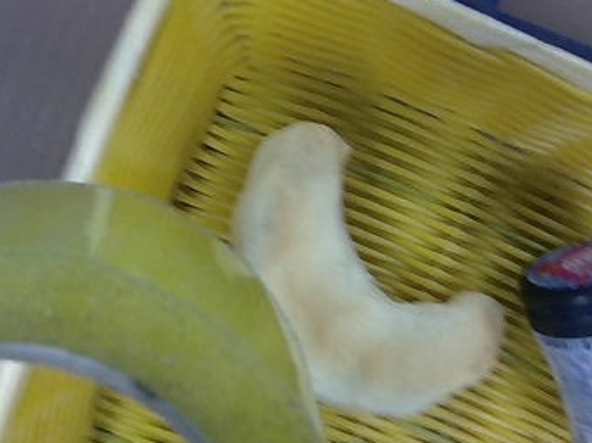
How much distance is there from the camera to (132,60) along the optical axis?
0.781 feet

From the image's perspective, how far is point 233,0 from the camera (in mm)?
267

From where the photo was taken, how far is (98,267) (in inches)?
4.44

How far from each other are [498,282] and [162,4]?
0.580ft

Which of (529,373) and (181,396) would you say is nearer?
(181,396)

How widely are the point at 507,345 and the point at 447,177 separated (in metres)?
0.07

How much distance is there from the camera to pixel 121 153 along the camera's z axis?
25.2 centimetres

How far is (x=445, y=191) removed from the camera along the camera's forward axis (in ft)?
1.06

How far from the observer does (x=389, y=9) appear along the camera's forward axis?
0.26 metres

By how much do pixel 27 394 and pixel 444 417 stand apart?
17.3 cm

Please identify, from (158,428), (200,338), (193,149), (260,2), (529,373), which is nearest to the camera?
(200,338)

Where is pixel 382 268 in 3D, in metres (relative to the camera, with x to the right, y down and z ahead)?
(0.033, 0.018, 0.322)

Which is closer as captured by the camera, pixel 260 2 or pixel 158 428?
pixel 260 2

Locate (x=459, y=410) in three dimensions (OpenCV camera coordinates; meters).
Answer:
(0.067, 0.078, 0.344)

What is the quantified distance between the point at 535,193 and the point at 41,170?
7.54 inches

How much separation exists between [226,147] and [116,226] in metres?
0.18

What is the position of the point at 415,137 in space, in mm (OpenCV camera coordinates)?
(46, -32, 317)

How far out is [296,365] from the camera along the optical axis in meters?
0.15

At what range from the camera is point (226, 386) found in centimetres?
11.7

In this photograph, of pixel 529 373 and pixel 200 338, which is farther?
pixel 529 373

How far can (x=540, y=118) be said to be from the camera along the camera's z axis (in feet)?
0.96

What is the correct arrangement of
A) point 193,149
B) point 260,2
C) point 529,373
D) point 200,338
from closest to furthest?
1. point 200,338
2. point 260,2
3. point 193,149
4. point 529,373

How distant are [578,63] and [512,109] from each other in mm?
34
